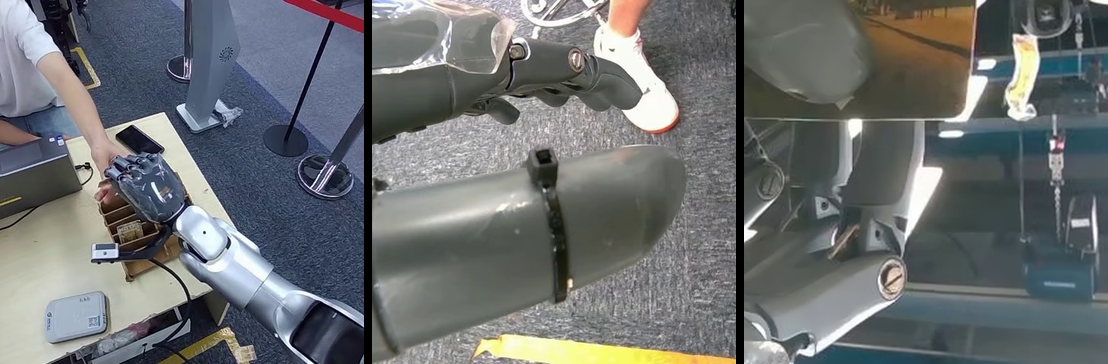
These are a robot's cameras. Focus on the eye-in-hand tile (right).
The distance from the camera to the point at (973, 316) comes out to 2.49 meters.
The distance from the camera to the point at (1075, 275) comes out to 2.33 meters.
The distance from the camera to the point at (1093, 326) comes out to 2.39 meters.
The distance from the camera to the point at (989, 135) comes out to 3.73 meters.
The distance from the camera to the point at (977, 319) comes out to 2.49 meters.
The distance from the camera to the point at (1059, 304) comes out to 2.40 meters.
